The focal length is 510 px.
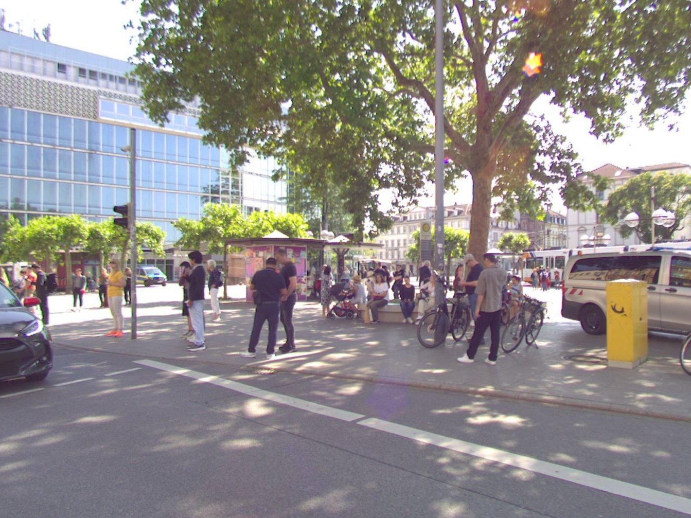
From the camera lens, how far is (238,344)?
10.4 m

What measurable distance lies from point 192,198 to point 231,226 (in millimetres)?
56301

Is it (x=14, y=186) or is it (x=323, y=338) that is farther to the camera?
(x=14, y=186)

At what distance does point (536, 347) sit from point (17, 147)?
243 feet

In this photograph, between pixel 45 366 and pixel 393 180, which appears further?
pixel 393 180

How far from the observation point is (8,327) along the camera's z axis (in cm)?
753

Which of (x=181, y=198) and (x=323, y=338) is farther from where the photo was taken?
(x=181, y=198)

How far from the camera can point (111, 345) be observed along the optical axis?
10.5 meters

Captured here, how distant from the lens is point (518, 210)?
688 inches

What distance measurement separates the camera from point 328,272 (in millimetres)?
16086

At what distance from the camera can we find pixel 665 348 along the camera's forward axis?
905cm

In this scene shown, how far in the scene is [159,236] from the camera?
4359 cm

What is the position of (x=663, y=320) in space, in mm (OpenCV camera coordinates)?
(6174, 1152, 9444)

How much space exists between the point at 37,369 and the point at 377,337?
6.15 meters

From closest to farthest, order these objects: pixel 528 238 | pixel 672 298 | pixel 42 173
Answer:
pixel 672 298 → pixel 528 238 → pixel 42 173

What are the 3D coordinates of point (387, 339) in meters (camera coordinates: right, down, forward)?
(0.91, 1.65, 10.75)

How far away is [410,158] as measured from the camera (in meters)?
15.3

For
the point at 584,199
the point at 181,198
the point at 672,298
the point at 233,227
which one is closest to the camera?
the point at 672,298

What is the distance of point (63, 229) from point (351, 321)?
105 ft

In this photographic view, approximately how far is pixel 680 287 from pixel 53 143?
248ft

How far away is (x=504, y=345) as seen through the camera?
351 inches

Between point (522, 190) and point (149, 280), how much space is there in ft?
139

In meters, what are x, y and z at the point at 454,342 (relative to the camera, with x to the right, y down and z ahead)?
(2.20, 1.62, 10.12)
